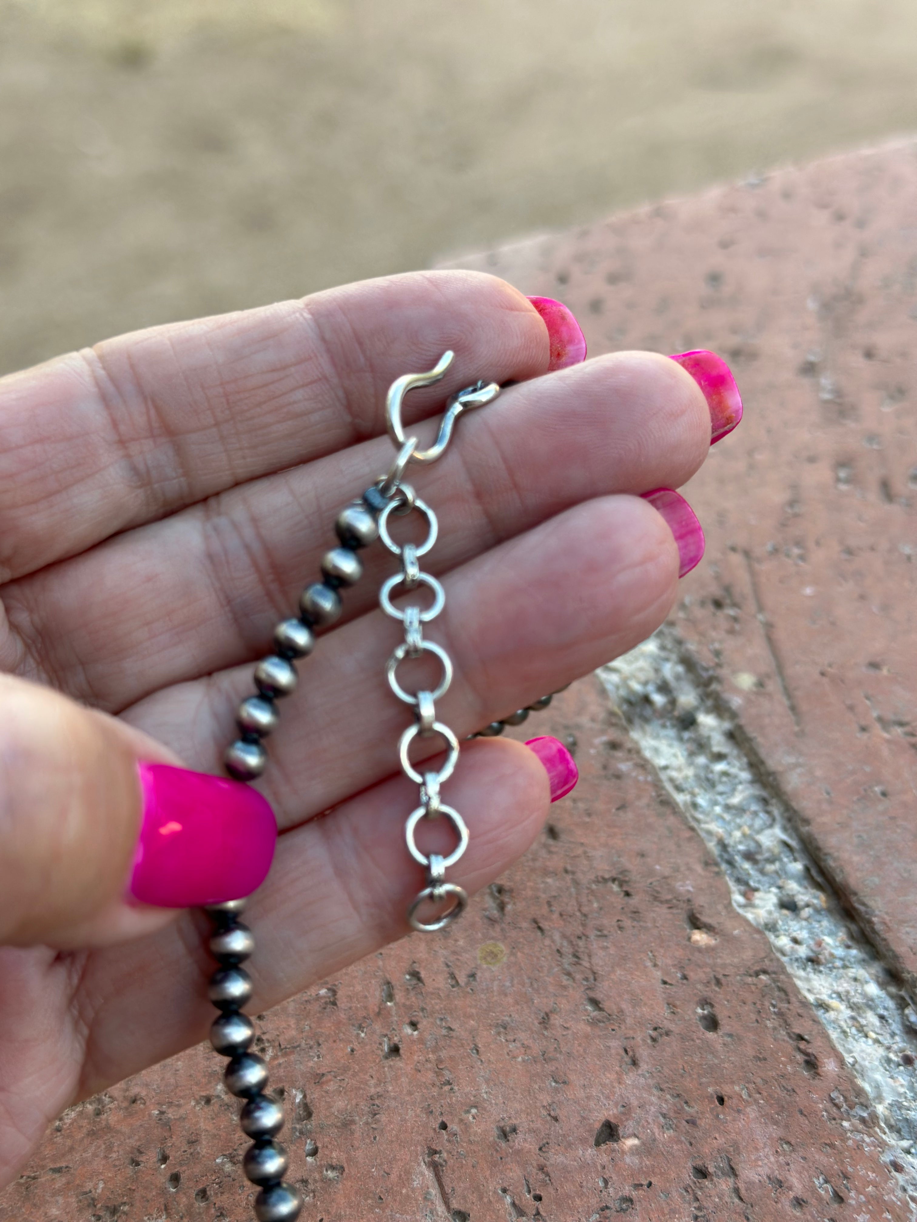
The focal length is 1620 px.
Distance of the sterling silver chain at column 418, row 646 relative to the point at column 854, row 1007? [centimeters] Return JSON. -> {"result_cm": 5.3}
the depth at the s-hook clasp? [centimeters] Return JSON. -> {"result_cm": 16.0}
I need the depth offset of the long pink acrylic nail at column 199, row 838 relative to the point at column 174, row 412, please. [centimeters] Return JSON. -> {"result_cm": -2.6}
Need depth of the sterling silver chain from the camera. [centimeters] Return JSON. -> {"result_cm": 15.3}
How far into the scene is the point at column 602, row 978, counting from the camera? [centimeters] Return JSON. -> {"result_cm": 15.5}
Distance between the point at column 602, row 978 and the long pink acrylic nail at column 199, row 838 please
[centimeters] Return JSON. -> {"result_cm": 4.2}
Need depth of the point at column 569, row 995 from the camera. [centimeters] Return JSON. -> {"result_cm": 15.4}
